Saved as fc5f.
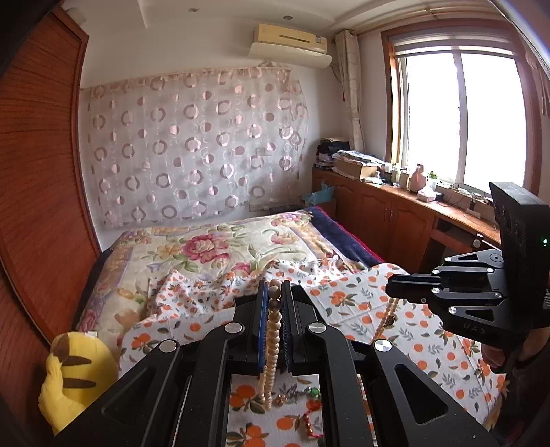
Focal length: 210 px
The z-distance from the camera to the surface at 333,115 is 2.14m.
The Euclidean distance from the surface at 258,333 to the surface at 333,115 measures 2.61m.
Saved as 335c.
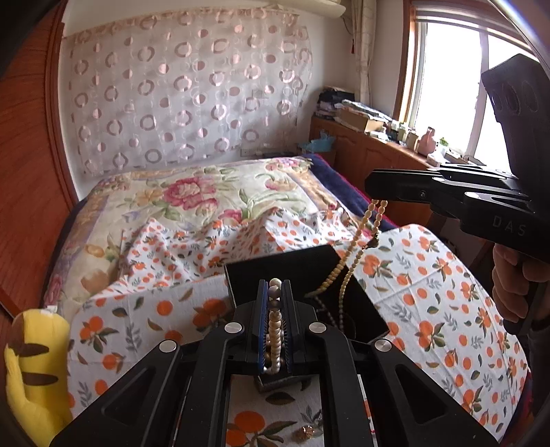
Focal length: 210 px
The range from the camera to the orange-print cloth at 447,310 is 0.23m.
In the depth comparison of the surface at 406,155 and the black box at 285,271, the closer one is the black box at 285,271.
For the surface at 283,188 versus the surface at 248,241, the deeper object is the surface at 283,188.
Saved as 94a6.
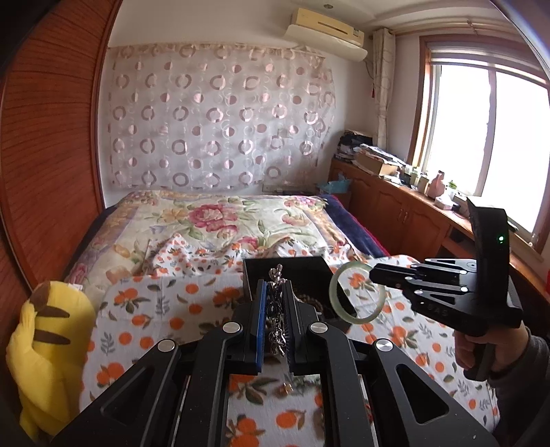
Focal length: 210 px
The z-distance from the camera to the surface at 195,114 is 1.61m.
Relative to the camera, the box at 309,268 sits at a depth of 0.34m.
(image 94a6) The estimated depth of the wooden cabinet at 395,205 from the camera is 1.46m.
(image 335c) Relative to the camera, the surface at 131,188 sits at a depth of 0.91m.
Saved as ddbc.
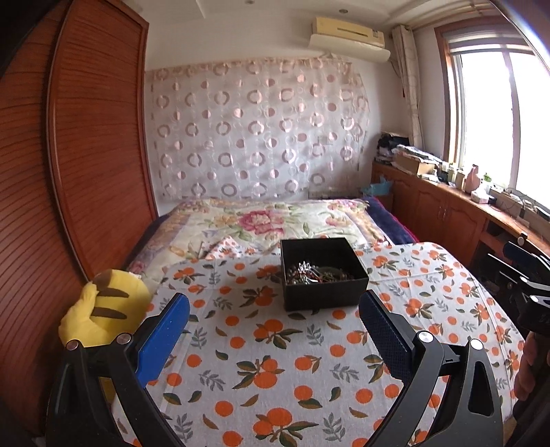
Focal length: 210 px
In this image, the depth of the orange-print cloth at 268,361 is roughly 0.24m.
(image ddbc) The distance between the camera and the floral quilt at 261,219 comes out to 1.26m.
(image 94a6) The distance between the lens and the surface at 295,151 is 2.05m.
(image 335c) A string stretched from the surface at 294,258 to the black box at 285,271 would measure 0.02m.
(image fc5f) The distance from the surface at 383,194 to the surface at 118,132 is 2.39m.
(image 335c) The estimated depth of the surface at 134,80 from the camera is 1.10m.
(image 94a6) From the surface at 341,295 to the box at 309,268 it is 0.08m.
